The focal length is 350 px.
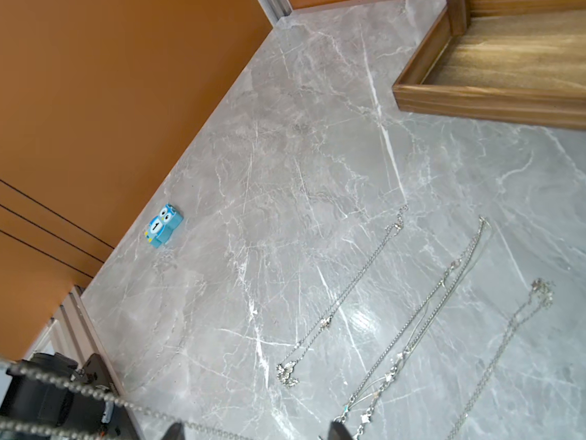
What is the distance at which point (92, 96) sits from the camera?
2.030ft

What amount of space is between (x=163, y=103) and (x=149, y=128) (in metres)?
0.056

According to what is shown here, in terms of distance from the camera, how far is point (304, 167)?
20.15 inches

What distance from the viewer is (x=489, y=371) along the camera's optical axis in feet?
0.934

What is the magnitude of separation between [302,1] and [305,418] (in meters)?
0.779

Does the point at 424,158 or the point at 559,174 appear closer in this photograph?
the point at 559,174

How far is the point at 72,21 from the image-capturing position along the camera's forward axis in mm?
573

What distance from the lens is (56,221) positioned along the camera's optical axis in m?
0.627

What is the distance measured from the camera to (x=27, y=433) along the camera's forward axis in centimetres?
35.9

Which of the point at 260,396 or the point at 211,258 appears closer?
the point at 260,396

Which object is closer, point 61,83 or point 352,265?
point 352,265

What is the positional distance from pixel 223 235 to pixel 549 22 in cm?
46.0

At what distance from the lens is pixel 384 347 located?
330 millimetres

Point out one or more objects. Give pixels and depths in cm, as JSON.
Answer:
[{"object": "wooden jewelry display stand", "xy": [576, 63], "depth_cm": 39.0}]

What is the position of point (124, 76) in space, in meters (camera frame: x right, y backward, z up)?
(-0.324, -0.649, 0.253)

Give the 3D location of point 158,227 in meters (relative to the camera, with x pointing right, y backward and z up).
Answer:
(-0.241, -0.594, -0.013)

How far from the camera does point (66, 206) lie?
0.634 metres

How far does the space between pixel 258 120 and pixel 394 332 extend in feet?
1.425
